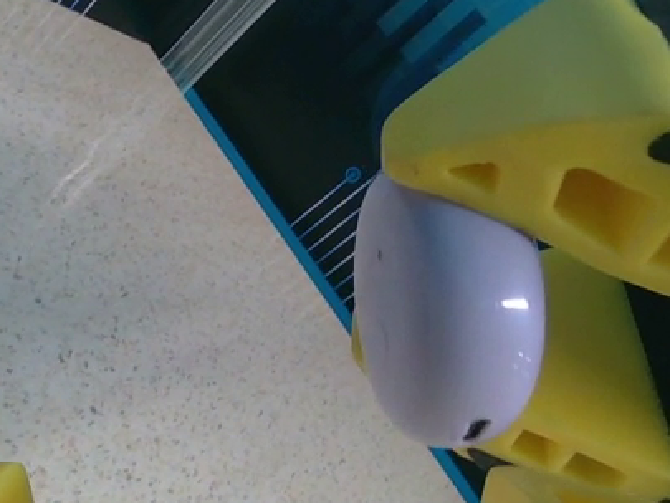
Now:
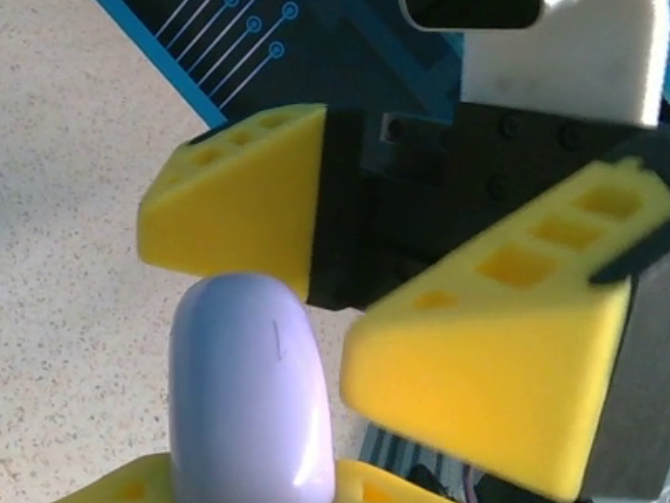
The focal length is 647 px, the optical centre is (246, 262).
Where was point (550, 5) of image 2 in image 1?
out of view
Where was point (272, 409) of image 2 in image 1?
moved
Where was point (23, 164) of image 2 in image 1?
[173, 306]
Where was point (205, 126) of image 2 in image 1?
[332, 313]
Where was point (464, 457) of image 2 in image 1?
moved
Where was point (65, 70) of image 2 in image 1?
[216, 233]
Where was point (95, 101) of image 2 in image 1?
[238, 266]
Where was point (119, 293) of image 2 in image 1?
[250, 456]
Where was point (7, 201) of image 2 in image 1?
[155, 335]
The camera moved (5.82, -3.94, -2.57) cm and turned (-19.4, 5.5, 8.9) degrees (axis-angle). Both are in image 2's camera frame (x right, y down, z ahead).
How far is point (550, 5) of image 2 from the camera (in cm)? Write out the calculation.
Match in image 1: out of view, so can't triangulate
Depth ≈ 13.7 cm
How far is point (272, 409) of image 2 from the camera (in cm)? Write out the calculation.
Match in image 1: it moved, so can't triangulate
Depth ≈ 7.2 cm
